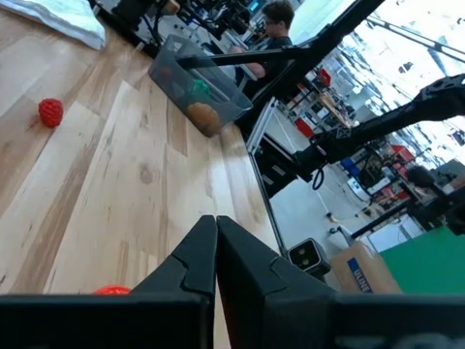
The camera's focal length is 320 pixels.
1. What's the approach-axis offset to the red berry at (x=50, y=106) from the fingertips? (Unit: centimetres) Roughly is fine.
21 cm
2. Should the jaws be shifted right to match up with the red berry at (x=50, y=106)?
no
